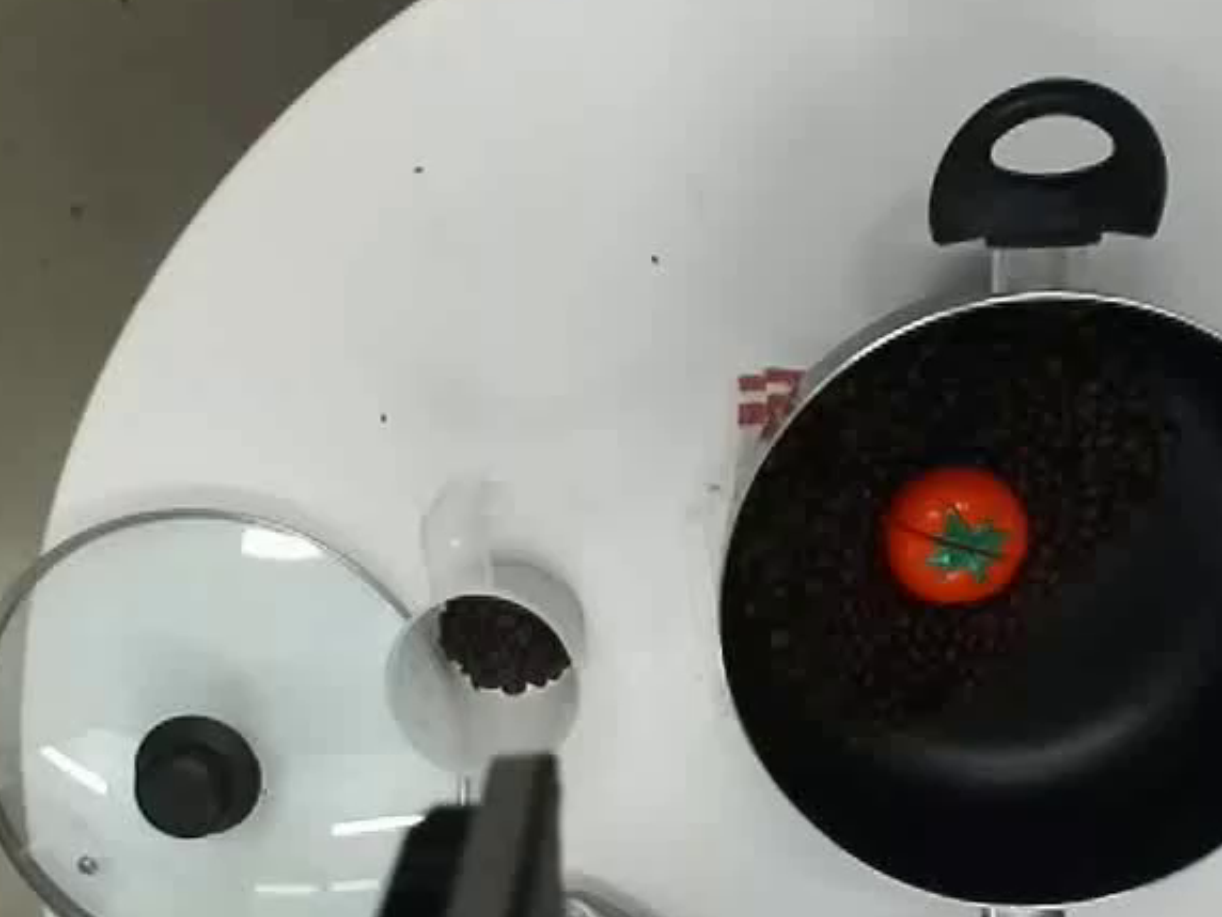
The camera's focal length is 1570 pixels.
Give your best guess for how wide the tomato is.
6.4 cm.
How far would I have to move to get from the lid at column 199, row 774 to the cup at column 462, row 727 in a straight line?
12.3 cm.
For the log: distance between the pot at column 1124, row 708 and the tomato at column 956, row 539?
10.7 cm.
